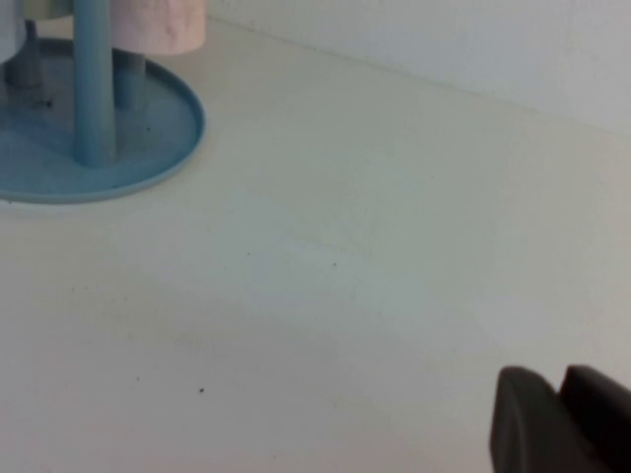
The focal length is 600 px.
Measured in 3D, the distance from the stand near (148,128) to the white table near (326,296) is 19 cm.
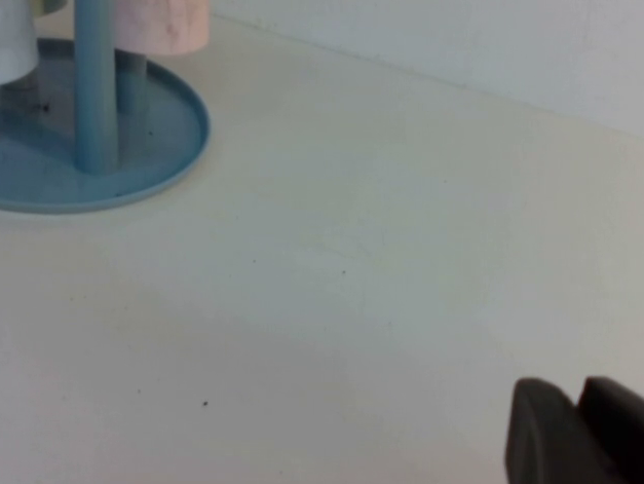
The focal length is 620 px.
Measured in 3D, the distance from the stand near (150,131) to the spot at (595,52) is 39 cm.
